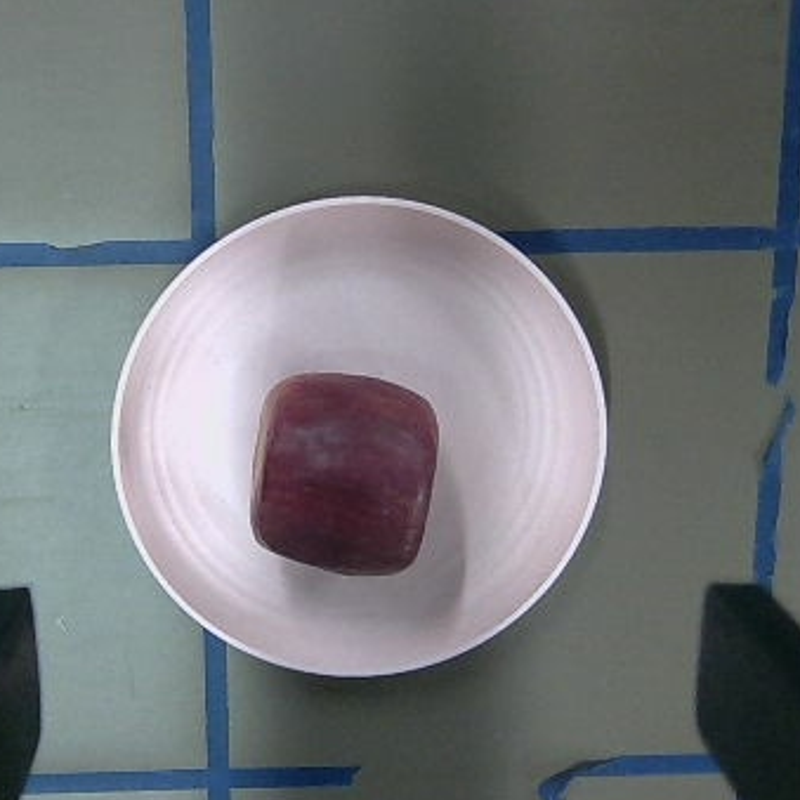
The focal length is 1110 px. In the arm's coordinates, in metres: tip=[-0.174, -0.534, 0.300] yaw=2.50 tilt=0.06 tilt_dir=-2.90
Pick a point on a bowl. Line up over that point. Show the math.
Bowl: pixel (400, 291)
Going straight down, the gripper lands at: (304, 327)
Offset right in the picture ≈ 0.039 m
Offset up in the picture ≈ 0.014 m
Picture right, in the arm's axes = (cos(yaw), sin(yaw)) = (cos(2.50), sin(2.50)) = (-0.801, 0.598)
Picture up, in the arm's axes = (-sin(yaw), cos(yaw)) = (-0.598, -0.801)
Move = offset right × picture right + offset up × picture up = 0.039 × (-0.801, 0.598) + 0.014 × (-0.598, -0.801) = (-0.040, 0.012) m
Goal = tip + move = (-0.174, -0.534) + (-0.040, 0.012) = (-0.214, -0.522) m
Distance to move = √((-0.040)² + 0.012²) = 0.042 m
Lined up before the move (within 0.02 m)? 0.042 ≥ 0.02, so no
